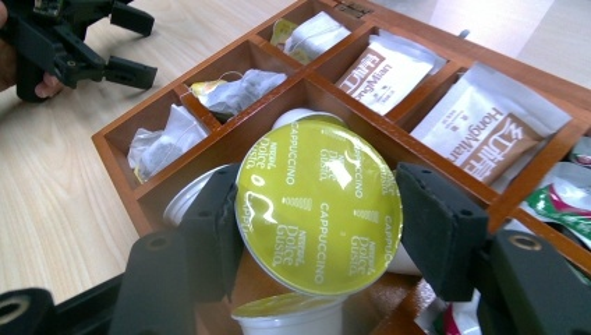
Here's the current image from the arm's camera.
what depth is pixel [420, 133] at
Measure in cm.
16 centimeters

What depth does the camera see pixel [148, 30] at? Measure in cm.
34 centimeters

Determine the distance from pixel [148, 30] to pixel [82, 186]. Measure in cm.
20 centimeters

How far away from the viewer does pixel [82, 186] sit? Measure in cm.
24 centimeters

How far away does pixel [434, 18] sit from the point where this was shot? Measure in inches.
11 inches

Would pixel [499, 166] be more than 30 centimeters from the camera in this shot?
no

